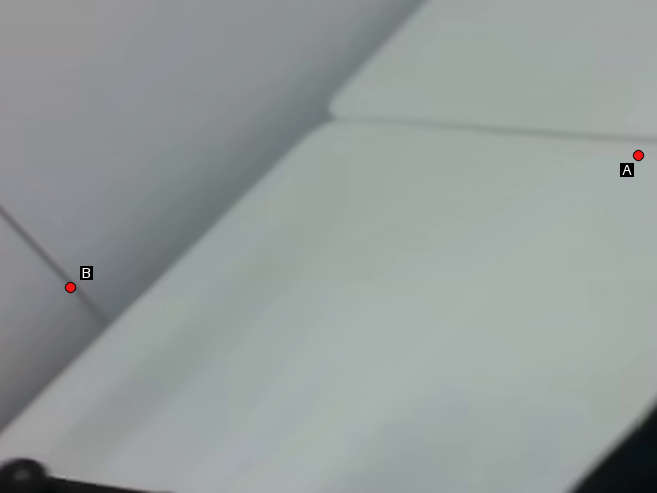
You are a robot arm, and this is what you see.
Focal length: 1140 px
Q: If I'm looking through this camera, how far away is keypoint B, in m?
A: 0.848m
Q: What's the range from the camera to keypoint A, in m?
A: 0.572m
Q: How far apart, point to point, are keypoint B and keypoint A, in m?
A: 0.450m
